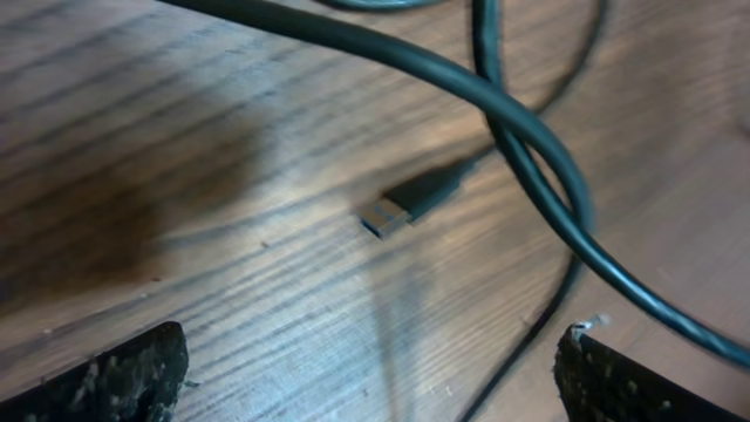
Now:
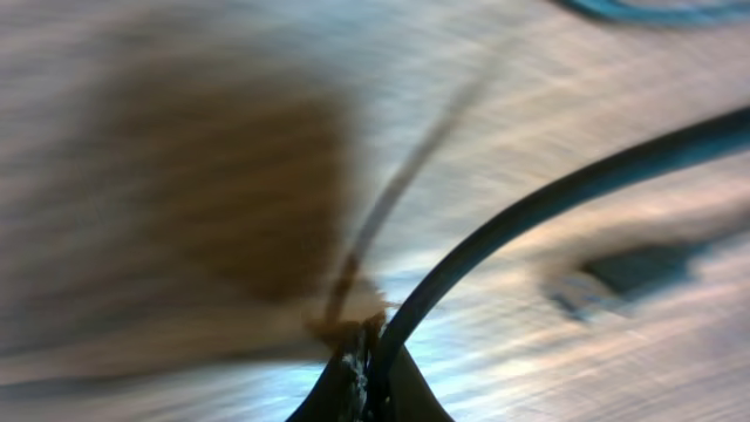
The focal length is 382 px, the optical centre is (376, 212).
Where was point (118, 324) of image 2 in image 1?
out of view
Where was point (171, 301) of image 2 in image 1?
[42, 280]
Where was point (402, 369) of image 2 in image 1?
on the gripper
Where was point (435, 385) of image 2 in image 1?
[293, 307]
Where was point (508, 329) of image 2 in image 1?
[340, 253]
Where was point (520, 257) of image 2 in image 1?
[332, 194]
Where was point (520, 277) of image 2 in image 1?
[337, 209]
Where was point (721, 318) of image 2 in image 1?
[510, 214]
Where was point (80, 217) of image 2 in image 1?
out of view
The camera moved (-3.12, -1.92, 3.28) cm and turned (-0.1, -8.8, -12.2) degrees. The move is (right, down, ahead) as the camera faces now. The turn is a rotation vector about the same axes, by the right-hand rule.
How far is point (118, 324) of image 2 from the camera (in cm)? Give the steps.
In image 1: out of view, so can't triangulate
Estimated depth: about 8.1 cm
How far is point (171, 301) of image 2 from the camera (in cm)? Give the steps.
In image 1: (42, 280)
Lens distortion: small
Corrected for the turn = (42, 280) rotated by (0.1, 8.8, 12.2) degrees = (128, 213)
Shift in y = 213 - 301 = -88 px
Pixels from centre = 213 - 212 = 1 px
Depth = (focal length * move down - pixels from centre * move ahead) / shift = (382 * (-1.92) - 1 * 3.28) / (-88) = (-733.44 - 3.28) / (-88) = -736.72 / (-88) = 8.4 cm
